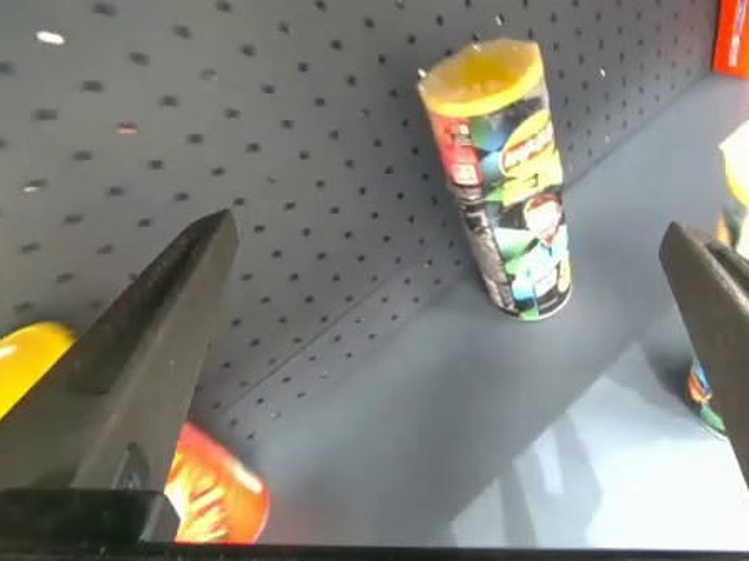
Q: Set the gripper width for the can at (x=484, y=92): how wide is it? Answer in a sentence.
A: That'd be about 77 millimeters.
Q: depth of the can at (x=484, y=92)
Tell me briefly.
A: Approximately 296 millimeters.
